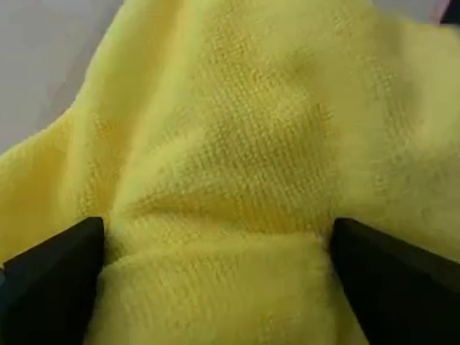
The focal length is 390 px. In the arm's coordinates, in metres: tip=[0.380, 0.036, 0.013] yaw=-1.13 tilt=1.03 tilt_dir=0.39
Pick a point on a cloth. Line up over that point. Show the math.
Cloth: at (210, 252)
Going straight down, the gripper lands at: (220, 235)
Offset right in the image ≈ -0.004 m
Offset up in the image ≈ -0.011 m
Image right, in the arm's axes = (cos(yaw), sin(yaw)) = (cos(-1.13), sin(-1.13)) = (0.427, -0.904)
Image up, in the arm's axes = (-sin(yaw), cos(yaw)) = (0.904, 0.427)
Move = offset right × image right + offset up × image up = -0.004 × (0.427, -0.904) + (-0.011) × (0.904, 0.427) = (-0.012, -0.001) m
New position = tip + move = (0.380, 0.036) + (-0.012, -0.001) = (0.368, 0.035) m
Distance to move = √((-0.012)² + (-0.001)²) = 0.012 m
Already lined up (within 0.02 m)? 0.012 < 0.02, so yes
